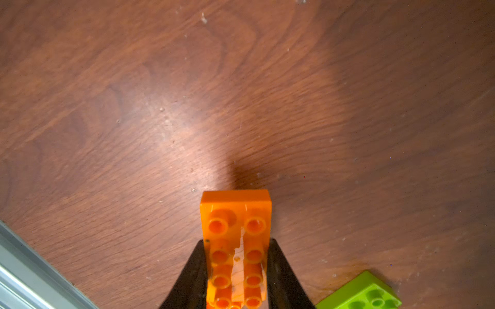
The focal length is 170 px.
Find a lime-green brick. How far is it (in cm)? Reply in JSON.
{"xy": [365, 293], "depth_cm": 12.5}
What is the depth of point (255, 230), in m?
0.08
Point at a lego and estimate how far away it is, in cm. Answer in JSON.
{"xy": [236, 211], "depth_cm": 7.9}
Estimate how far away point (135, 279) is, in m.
0.14
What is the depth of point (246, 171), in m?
0.11
